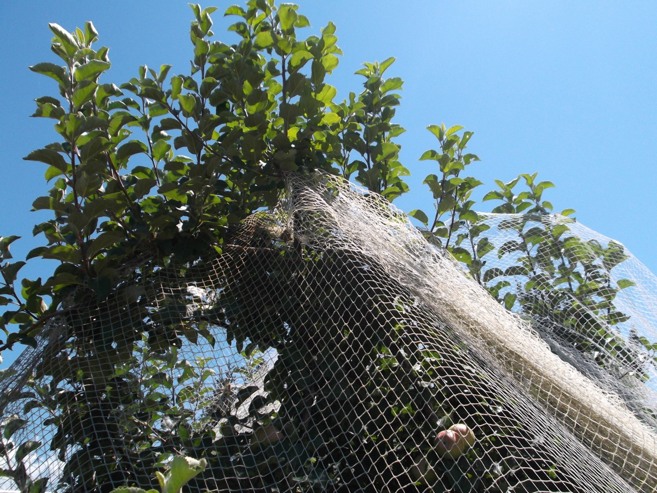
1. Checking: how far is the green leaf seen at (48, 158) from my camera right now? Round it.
1.5 meters
